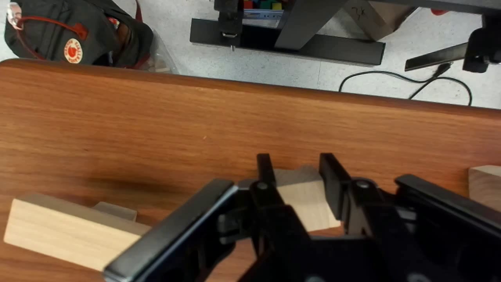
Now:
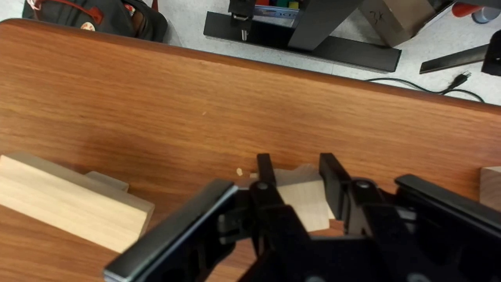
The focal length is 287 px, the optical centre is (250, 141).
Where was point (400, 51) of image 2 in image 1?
[384, 44]
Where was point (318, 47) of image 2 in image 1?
[304, 47]
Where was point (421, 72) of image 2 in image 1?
[406, 68]
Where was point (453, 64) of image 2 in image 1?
[436, 61]
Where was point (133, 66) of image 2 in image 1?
[132, 98]
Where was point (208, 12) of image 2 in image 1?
[193, 19]
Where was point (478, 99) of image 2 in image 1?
[463, 88]
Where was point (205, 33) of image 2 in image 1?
[191, 40]
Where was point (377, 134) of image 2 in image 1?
[370, 144]
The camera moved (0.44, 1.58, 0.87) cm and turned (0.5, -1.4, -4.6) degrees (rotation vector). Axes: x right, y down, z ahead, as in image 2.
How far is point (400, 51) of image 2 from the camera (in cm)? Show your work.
Same point in image 1: (384, 44)
Lens distortion: small
Without the rotation = (384, 44) rotated by (-0.5, 1.4, 4.6) degrees = (400, 57)
Parallax in y = 57 - 51 = 6 px, too small to triangulate
Estimated depth ≈ 90.3 cm
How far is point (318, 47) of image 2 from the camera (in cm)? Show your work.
Same point in image 1: (304, 47)
Lens distortion: small
Without the rotation = (304, 47) rotated by (-0.5, 1.4, 4.6) degrees = (318, 54)
Parallax in y = 54 - 47 = 7 px, too small to triangulate
Estimated depth ≈ 90.8 cm
